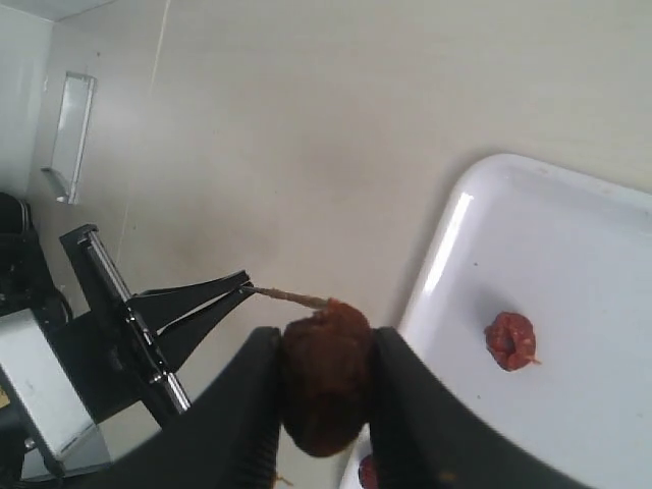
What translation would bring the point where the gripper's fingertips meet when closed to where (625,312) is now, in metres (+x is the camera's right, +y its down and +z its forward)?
(0.129, 0.006, 0.096)

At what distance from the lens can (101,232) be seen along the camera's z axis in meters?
0.976

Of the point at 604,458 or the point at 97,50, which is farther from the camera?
the point at 97,50

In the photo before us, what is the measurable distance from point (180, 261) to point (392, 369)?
57.3 centimetres

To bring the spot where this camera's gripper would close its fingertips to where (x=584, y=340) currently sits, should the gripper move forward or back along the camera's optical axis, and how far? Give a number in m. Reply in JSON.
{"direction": "forward", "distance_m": 0.108}

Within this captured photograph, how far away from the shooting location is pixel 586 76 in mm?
248

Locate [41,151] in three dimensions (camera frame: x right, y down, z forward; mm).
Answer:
(-1016, -261, 1821)

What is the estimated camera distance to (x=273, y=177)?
477mm

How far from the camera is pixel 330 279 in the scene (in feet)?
1.267

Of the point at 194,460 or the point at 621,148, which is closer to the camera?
the point at 194,460

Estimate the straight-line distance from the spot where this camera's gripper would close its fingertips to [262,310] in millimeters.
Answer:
349

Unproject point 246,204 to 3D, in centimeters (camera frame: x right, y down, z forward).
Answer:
(-8.0, -2.0, 51.4)

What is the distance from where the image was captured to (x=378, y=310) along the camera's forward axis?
340mm

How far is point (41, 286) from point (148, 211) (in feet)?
2.857

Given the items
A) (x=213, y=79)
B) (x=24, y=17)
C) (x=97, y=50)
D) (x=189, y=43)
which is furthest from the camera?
(x=24, y=17)

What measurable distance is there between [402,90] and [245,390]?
0.988 feet

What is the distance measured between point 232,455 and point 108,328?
0.247m

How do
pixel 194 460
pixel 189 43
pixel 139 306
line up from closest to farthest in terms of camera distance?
pixel 194 460 < pixel 139 306 < pixel 189 43

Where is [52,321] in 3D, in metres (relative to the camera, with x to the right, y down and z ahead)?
(-0.654, 0.235, 1.221)

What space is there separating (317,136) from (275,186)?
0.236 feet

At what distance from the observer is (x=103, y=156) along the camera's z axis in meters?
1.036

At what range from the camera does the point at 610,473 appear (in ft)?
0.695

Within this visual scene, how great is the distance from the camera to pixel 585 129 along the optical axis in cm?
24.4

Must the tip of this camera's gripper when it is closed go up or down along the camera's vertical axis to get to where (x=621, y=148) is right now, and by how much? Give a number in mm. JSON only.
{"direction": "up", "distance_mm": 66}

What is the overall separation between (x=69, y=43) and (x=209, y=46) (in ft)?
3.808

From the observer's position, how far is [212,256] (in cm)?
56.1

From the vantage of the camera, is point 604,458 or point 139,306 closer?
point 604,458
